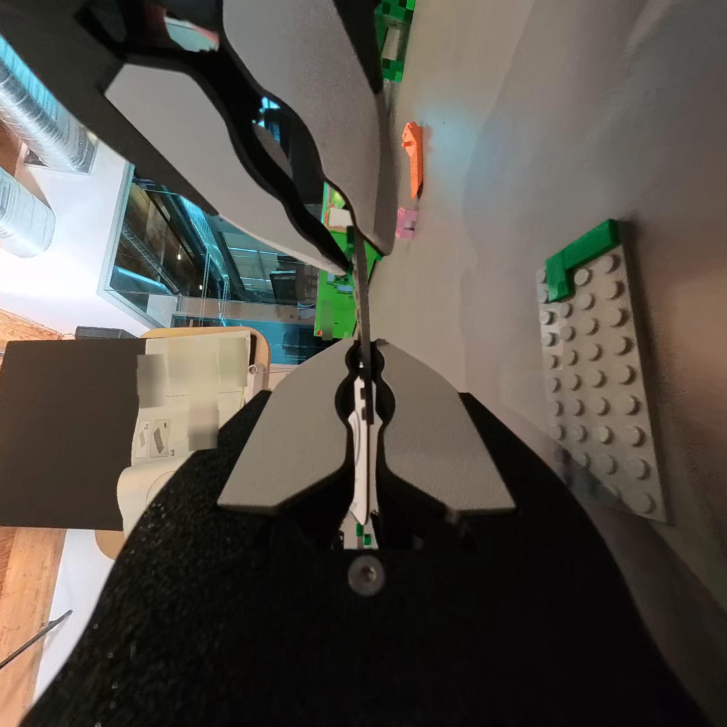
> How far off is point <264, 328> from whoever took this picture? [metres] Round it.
4.04 m
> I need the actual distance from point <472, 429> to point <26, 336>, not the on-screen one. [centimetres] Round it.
437 cm
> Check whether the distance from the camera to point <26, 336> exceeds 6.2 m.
No
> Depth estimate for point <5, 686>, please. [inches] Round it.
106 in
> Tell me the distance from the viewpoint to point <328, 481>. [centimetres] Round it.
7 cm
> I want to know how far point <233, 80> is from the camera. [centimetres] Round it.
9 cm
